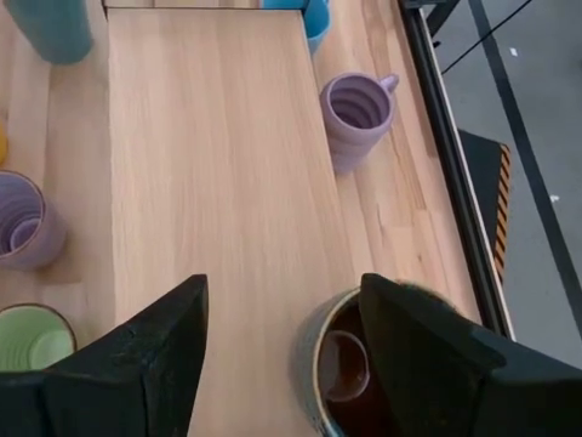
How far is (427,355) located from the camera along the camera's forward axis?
0.08 meters

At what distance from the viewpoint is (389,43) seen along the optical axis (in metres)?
0.63

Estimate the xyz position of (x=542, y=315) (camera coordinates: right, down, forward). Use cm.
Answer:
(91.6, 35.4, 153.5)

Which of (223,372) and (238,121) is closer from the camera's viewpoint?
(223,372)

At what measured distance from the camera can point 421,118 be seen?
59.8 centimetres

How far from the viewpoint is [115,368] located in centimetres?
5.6

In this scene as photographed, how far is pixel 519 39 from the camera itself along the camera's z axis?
77.30 inches

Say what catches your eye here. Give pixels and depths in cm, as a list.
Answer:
- upright brown mug (353, 363): 31.5 cm

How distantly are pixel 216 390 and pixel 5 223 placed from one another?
29.9 centimetres

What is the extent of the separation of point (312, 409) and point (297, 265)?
0.439 ft

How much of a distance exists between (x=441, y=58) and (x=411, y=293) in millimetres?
1963

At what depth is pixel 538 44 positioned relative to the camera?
1.98 meters

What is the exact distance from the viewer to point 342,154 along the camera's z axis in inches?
18.96

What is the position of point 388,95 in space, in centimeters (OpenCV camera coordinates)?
(10.9, -13.9, 46.1)

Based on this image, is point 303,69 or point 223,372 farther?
point 303,69

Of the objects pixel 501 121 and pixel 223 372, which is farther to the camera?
pixel 501 121

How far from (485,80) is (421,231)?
1589 millimetres

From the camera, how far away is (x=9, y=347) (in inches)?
13.28
